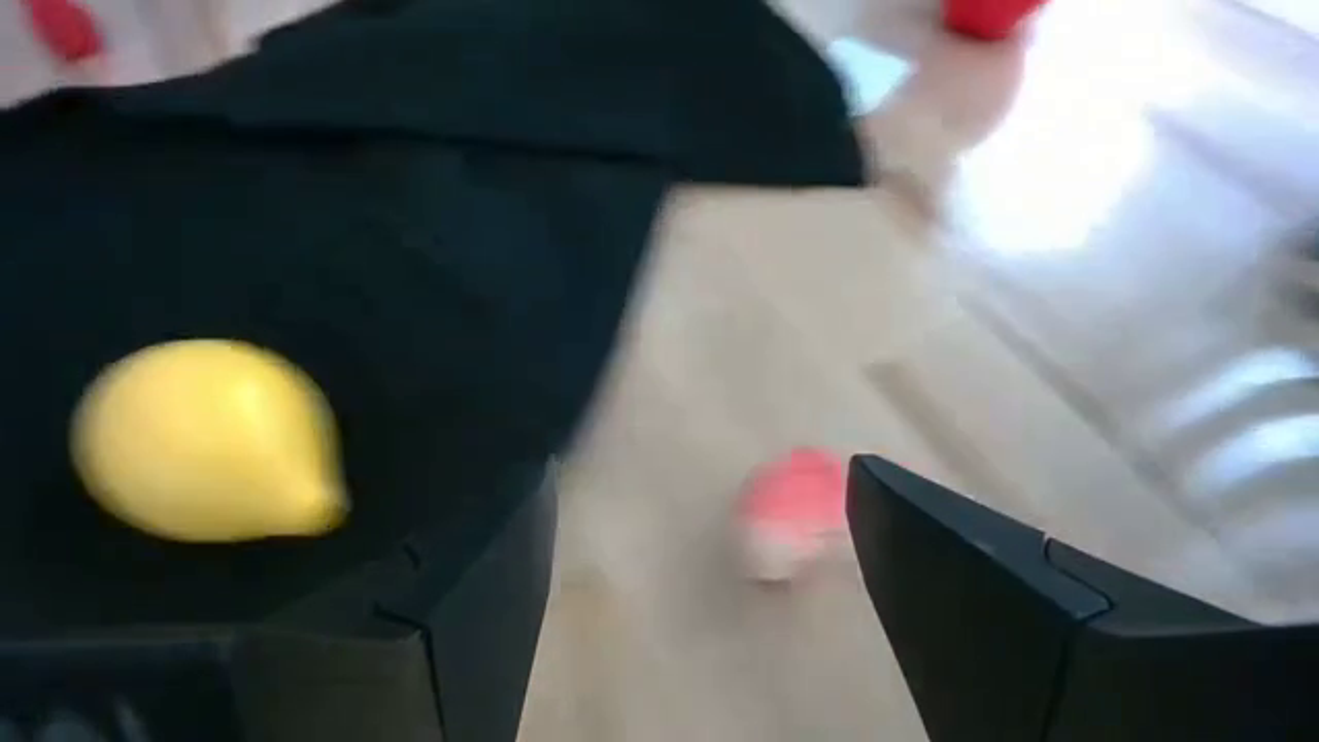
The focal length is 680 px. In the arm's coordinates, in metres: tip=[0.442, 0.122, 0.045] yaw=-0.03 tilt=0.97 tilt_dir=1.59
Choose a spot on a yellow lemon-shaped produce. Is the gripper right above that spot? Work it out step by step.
Yellow lemon-shaped produce: pixel (203, 444)
Spot straight below the gripper: (715, 588)
Offset right in the picture ≈ -0.105 m
Offset up in the picture ≈ 0.019 m
Picture right, in the arm's axes = (cos(yaw), sin(yaw)) = (cos(-0.03), sin(-0.03)) = (1.000, -0.030)
Picture up, in the arm's axes = (-sin(yaw), cos(yaw)) = (0.030, 1.000)
Move = offset right × picture right + offset up × picture up = -0.105 × (1.000, -0.030) + 0.019 × (0.030, 1.000) = (-0.104, 0.022) m
New position = tip + move = (0.442, 0.122) + (-0.104, 0.022) = (0.338, 0.144) m
Distance to move = √((-0.104)² + 0.022²) = 0.106 m
Lined up (within 0.02 m)? 0.106 ≥ 0.02, so no
